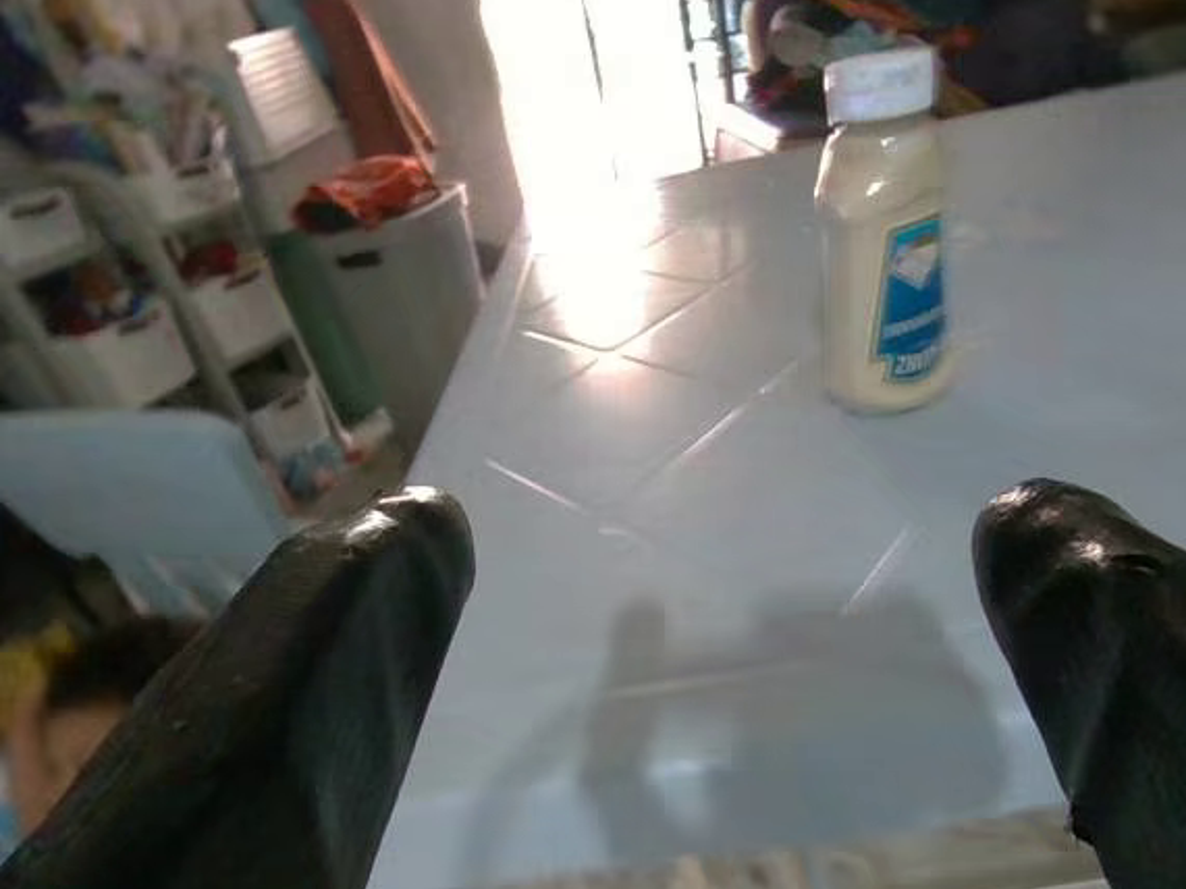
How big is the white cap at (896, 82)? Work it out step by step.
Real size ≈ 3.8 cm
Edges: (826, 96), (934, 75)
Apparent size = √((934 − 826)² + (96 − 75)²) = 110 px
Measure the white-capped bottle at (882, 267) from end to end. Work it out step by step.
Real size ≈ 13.7 cm
Edges: (873, 54), (889, 411)
Apparent size = √((889 − 873)² + (411 − 54)²) = 357 px
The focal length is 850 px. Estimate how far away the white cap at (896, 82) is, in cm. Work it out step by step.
Depth = focal length × real size ÷ apparent size = 850 × 3.8 ÷ 110 = 29.4 cm
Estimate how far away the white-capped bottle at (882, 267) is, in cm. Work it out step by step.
Depth = focal length × real size ÷ apparent size = 850 × 13.7 ÷ 357 = 32.6 cm
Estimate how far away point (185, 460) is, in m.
0.825
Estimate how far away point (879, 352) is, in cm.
34.3
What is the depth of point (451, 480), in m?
0.408
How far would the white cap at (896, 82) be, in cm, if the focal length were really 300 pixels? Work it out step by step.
Depth = focal length × real size ÷ apparent size = 300 × 3.8 ÷ 110 = 10.4 cm
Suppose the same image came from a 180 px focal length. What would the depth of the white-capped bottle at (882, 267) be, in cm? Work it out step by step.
Depth = focal length × real size ÷ apparent size = 180 × 13.7 ÷ 357 = 6.9 cm
